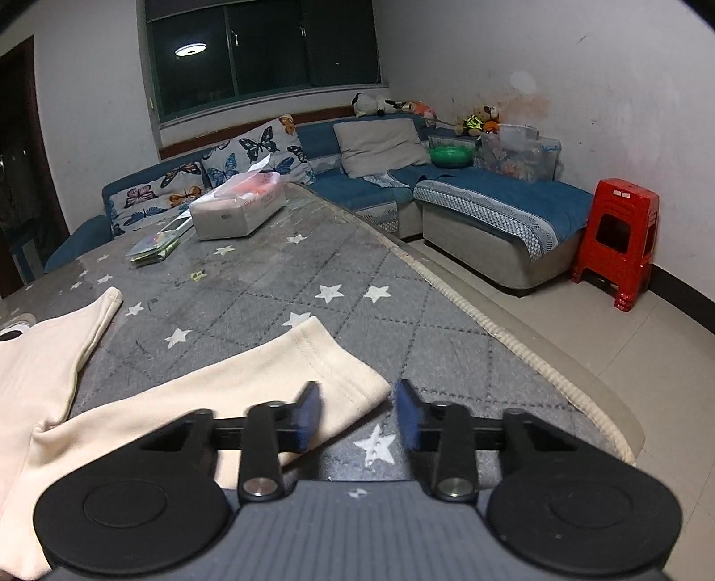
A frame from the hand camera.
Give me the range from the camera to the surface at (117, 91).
131 centimetres
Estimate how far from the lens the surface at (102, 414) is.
15 centimetres
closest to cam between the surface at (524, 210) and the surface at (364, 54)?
the surface at (524, 210)
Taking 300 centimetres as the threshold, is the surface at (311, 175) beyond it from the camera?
no
